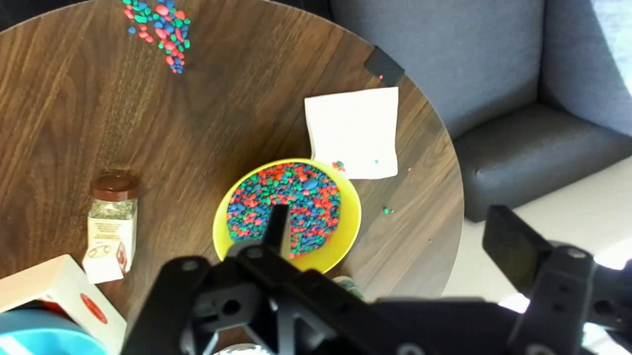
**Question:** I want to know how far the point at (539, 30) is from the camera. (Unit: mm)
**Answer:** 1205

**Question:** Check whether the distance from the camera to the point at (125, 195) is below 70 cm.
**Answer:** yes

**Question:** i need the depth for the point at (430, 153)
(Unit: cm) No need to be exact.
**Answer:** 52

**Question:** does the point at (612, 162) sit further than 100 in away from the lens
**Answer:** no

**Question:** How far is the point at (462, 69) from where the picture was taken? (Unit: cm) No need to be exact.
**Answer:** 119

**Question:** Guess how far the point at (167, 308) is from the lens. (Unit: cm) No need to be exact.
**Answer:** 9

